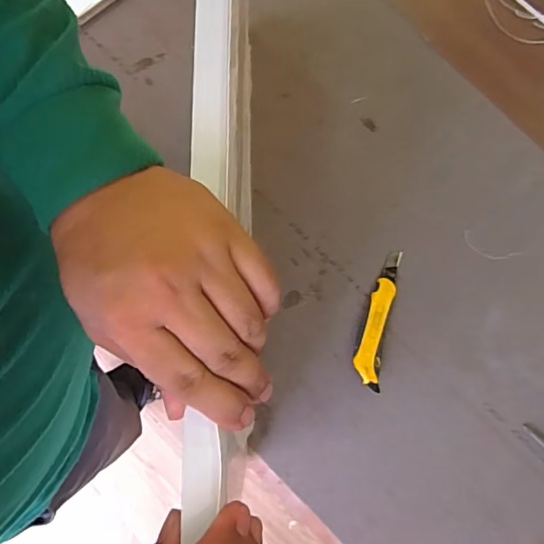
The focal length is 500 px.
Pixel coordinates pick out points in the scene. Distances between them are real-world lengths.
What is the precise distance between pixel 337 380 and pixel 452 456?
0.17 meters

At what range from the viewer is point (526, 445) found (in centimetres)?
68.7

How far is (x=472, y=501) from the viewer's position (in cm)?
67.1

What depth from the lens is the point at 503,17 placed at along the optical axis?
31.55 inches

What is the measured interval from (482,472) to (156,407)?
2.574 ft

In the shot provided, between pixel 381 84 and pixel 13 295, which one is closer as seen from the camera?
pixel 13 295

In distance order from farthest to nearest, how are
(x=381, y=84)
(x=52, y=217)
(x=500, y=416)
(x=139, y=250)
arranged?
(x=381, y=84) > (x=500, y=416) > (x=52, y=217) > (x=139, y=250)

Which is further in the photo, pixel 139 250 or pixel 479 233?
pixel 479 233

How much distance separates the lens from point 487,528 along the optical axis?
667mm

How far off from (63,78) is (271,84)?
1.859ft

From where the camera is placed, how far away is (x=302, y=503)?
0.66m

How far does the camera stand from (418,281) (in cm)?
71.9

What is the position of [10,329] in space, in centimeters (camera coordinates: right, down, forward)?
(-13.9, 3.0, 26.7)

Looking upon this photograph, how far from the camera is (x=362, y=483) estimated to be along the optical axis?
0.66 m

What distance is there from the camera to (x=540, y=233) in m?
0.74

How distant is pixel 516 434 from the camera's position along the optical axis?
2.258 ft

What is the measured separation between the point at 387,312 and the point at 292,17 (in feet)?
1.60

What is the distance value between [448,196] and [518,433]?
332mm

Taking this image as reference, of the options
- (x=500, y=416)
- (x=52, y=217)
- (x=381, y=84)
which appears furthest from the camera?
(x=381, y=84)

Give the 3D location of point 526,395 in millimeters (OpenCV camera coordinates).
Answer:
(337, 161, 695)

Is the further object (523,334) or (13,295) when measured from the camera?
(523,334)

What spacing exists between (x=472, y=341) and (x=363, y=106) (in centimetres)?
37.6

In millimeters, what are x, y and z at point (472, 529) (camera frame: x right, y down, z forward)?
(250, 318, 664)
